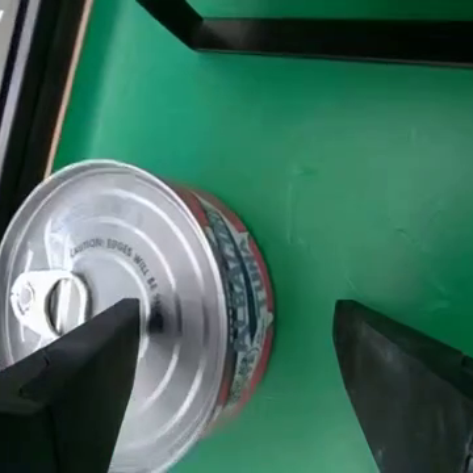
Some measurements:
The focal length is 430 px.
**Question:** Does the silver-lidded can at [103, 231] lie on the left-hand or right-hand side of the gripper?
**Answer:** Left.

